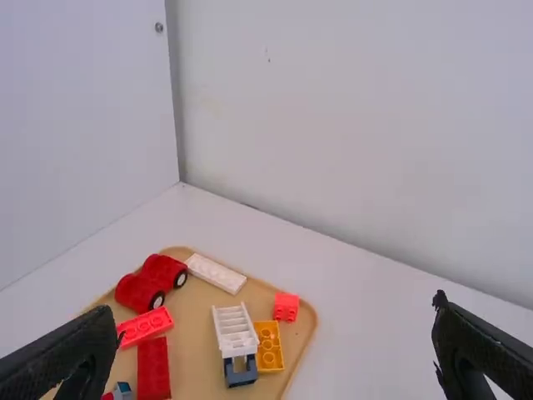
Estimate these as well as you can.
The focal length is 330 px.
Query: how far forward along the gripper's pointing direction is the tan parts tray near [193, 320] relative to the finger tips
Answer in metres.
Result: Still 0.24 m.
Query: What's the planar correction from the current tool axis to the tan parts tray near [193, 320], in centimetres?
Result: Go 11 cm to the left and 25 cm down.
